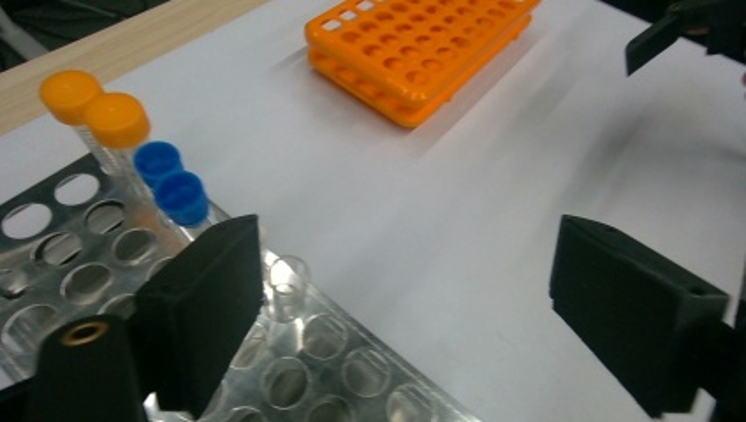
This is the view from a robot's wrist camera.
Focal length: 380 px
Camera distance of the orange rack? 313 mm
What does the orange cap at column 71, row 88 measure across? 19 mm
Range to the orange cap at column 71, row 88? 150 mm
